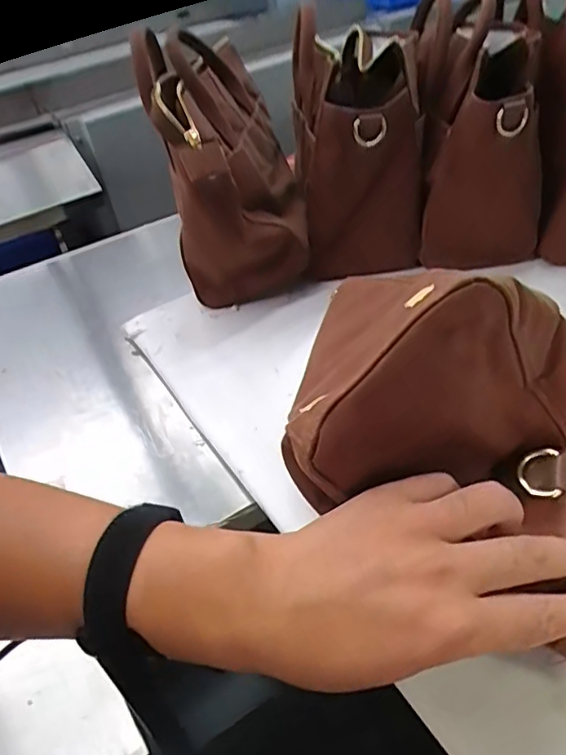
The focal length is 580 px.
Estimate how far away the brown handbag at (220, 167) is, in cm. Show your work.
Edges: (185, 30), (256, 299)
True size ≈ 30.0 cm
Size in the image = √((256 - 185)² + (299 - 30)²) = 278 px
Depth = focal length · true size / size in the image = 580 · 30.0 / 278 = 62.6 cm
